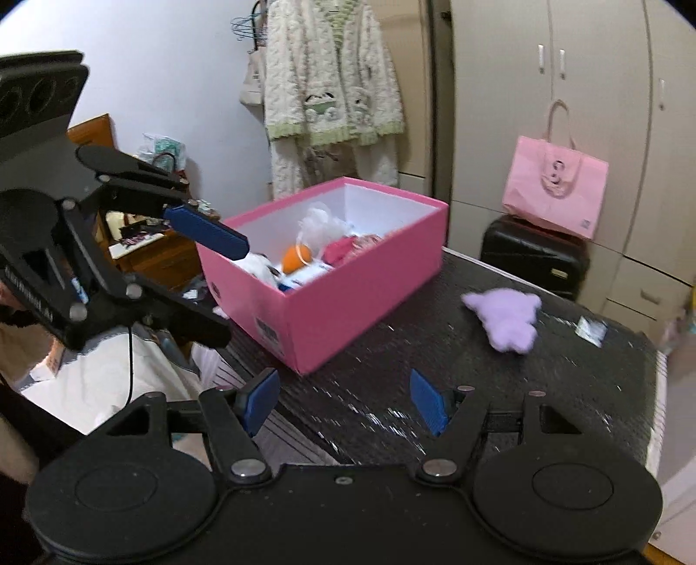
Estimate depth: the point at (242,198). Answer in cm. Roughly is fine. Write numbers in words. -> one hundred sixty-one centimetres
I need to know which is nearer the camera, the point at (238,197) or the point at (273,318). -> the point at (273,318)
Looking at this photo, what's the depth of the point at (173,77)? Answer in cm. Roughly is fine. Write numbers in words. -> one hundred five centimetres
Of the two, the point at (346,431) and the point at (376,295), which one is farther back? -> the point at (376,295)
